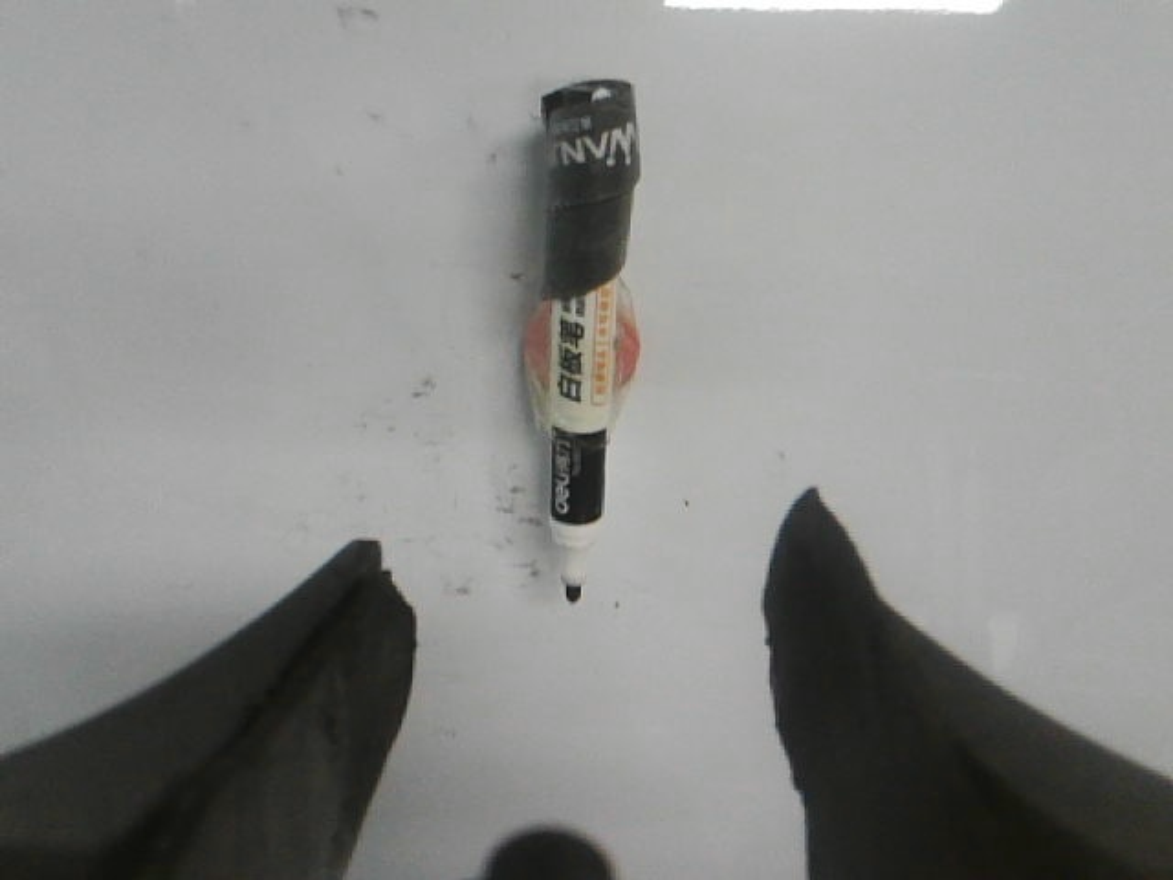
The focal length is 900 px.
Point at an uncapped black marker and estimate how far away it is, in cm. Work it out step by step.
Pixel: (581, 349)
Endpoints: (590, 83), (595, 539)
Size in pixels = sqrt((595 - 590)**2 + (539 - 83)**2) = 456 px
Actual size ~ 11.5 cm
Distance = focal length * actual size / size in pixels = 900 * 11.5 / 456 = 22.7 cm
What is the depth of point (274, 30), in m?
0.206
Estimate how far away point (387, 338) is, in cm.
23.9
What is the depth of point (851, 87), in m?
0.211
